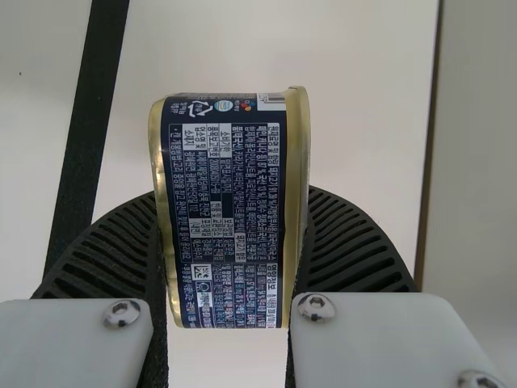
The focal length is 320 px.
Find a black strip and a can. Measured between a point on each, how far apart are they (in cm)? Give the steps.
Black strip: at (107, 23), depth ≈ 23.8 cm
Can: at (229, 153), depth ≈ 9.2 cm
Difference in the image plane ≈ 15.8 cm
Depth difference = 23.8 - 9.2 = 14.6 cm
Straight-line distance = sqrt(difference in the image plane^2 + depth difference^2) = sqrt(15.8^2 + 14.6^2) = 21.5 cm
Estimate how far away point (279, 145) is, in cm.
9.1
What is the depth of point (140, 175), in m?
0.248
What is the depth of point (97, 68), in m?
0.237
